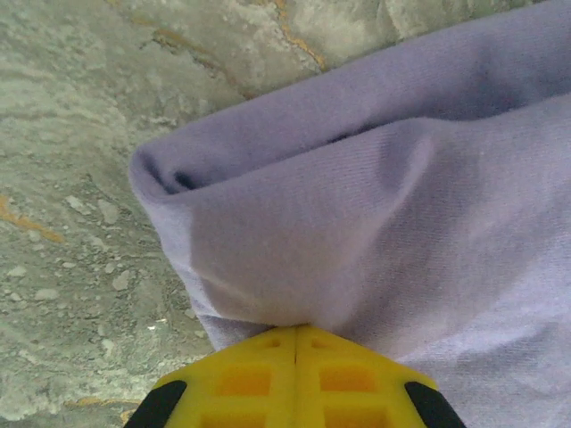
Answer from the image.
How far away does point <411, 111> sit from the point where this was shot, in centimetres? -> About 7.8 centimetres.
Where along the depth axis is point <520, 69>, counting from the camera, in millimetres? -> About 81 millimetres.
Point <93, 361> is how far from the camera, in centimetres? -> About 8.5 centimetres.
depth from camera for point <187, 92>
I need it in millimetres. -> About 69 millimetres.
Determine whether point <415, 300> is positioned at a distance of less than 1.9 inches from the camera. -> No.
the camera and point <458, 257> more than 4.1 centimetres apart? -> Yes.
